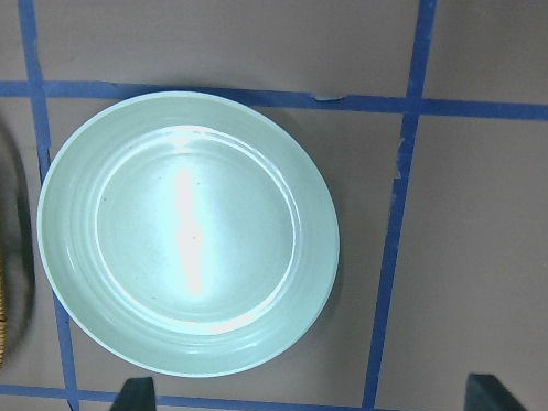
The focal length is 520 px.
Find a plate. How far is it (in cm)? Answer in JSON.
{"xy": [189, 234], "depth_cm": 35.4}
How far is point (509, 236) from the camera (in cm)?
35.0
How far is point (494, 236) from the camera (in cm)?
35.1
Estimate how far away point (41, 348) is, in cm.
40.2
